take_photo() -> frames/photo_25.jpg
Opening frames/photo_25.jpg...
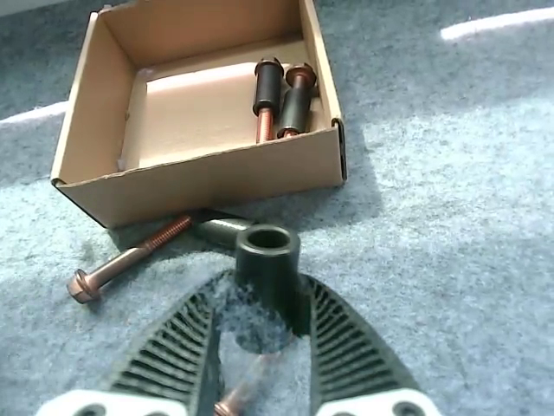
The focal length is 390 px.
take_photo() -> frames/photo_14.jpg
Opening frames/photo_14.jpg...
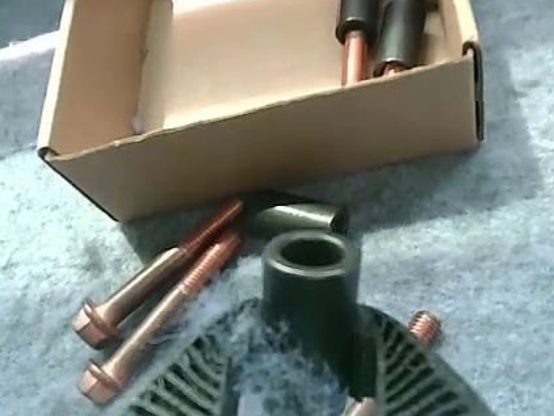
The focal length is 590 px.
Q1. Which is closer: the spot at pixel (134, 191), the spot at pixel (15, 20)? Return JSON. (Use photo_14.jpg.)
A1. {"estimate": "spot at pixel (134, 191)"}

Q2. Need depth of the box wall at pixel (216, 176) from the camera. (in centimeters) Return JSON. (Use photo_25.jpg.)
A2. {"estimate_cm": 20.9}

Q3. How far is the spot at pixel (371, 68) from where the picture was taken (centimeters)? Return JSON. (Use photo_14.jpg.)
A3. {"estimate_cm": 24.0}

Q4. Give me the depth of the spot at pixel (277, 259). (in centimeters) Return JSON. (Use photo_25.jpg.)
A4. {"estimate_cm": 10.2}

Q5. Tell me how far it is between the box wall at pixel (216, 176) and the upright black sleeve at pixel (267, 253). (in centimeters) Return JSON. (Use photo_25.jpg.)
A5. {"estimate_cm": 11.5}

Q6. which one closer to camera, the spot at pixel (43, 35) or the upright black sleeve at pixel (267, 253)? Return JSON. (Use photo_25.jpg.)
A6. {"estimate": "upright black sleeve at pixel (267, 253)"}

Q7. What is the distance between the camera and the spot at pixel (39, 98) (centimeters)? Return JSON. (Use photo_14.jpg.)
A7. {"estimate_cm": 31.1}

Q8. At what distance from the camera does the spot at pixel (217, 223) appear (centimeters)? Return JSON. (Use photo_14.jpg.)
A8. {"estimate_cm": 23.0}

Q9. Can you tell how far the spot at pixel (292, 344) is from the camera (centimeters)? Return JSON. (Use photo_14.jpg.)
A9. {"estimate_cm": 10.6}

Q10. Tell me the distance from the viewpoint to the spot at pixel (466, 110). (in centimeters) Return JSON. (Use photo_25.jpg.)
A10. {"estimate_cm": 24.2}

